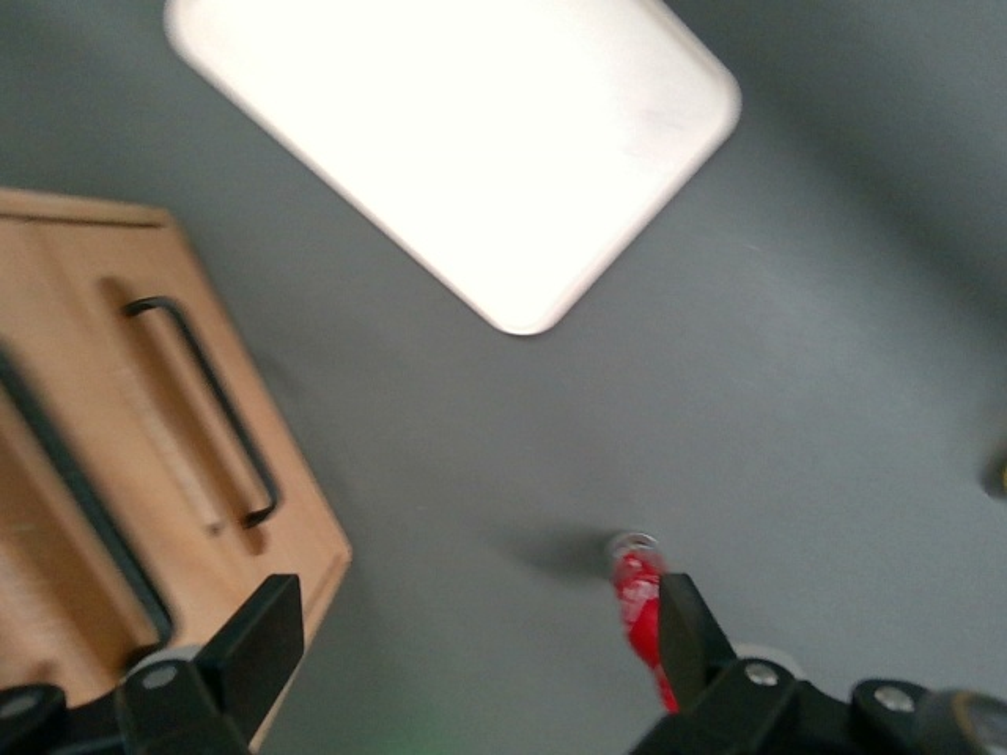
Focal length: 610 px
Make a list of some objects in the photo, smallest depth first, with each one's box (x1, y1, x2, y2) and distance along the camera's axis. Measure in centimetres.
1. wooden cabinet: [0, 190, 351, 705], 36.9 cm
2. white rectangular board: [165, 0, 740, 335], 49.2 cm

